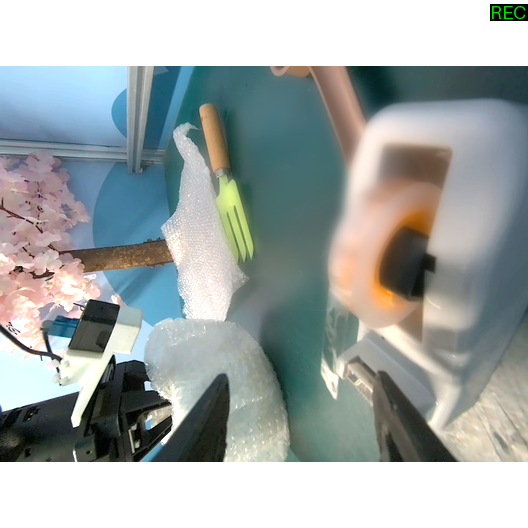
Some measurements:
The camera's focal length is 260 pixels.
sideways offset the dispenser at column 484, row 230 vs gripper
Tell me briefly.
Probably 1.9 in to the right.
